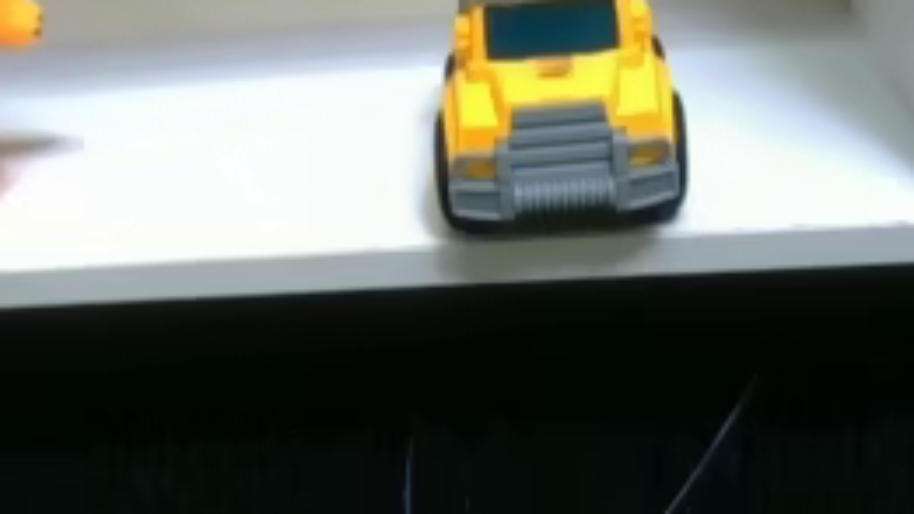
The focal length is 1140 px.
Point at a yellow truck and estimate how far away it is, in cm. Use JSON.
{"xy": [558, 134], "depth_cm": 26.6}
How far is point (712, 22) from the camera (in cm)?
42.1
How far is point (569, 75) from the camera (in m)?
0.270
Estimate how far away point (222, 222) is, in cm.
32.2
